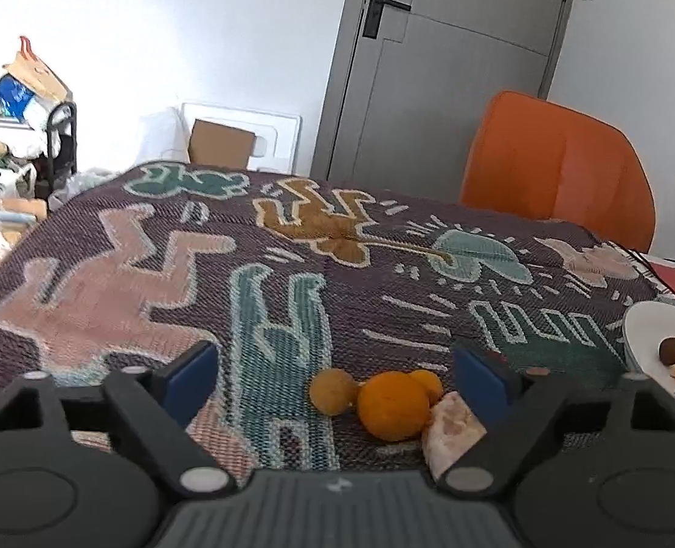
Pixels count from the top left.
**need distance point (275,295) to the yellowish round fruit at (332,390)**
~4 inches

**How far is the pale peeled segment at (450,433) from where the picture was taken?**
~9 inches

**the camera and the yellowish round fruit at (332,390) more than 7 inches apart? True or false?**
true

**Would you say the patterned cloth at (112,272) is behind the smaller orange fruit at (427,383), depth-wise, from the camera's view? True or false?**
true

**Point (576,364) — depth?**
~13 inches

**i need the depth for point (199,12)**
~55 inches

